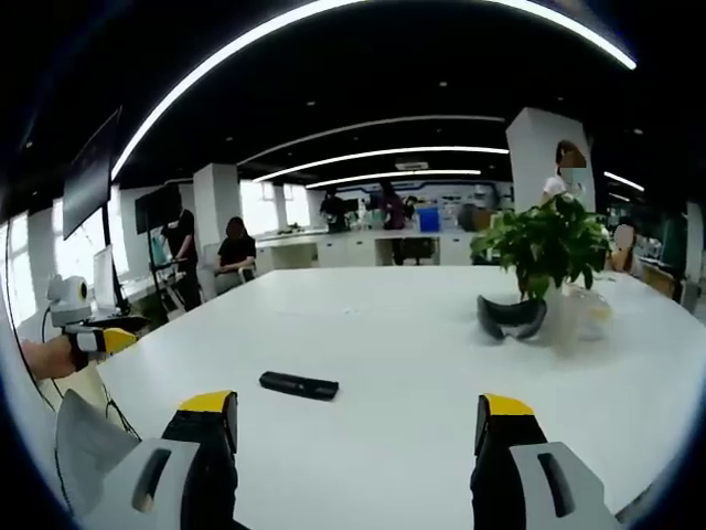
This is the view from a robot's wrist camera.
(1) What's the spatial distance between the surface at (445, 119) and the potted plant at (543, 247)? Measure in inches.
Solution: About 130.9 inches.
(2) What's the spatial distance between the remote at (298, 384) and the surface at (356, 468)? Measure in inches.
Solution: About 7.4 inches.
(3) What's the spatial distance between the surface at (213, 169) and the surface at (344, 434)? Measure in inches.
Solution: About 151.8 inches.
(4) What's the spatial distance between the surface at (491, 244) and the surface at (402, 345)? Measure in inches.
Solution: About 13.7 inches.
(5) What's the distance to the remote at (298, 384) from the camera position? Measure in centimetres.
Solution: About 37.0 centimetres.
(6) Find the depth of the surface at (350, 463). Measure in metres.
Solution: About 0.228 metres.
